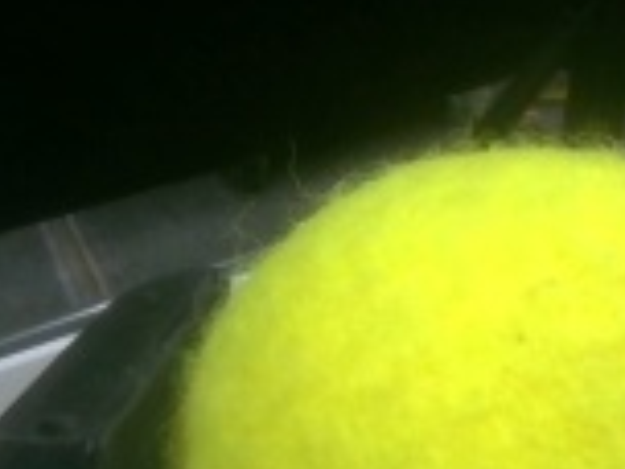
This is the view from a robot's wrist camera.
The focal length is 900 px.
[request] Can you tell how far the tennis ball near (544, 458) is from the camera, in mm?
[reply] The tennis ball near (544, 458) sits about 57 mm away.
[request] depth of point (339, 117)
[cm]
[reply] That's 142 cm.
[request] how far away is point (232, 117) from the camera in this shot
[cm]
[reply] Looks like 134 cm.
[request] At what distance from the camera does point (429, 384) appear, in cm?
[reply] Somewhere near 6 cm.
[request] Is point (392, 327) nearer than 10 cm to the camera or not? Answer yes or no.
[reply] yes
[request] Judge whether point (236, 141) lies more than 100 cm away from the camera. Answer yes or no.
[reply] yes
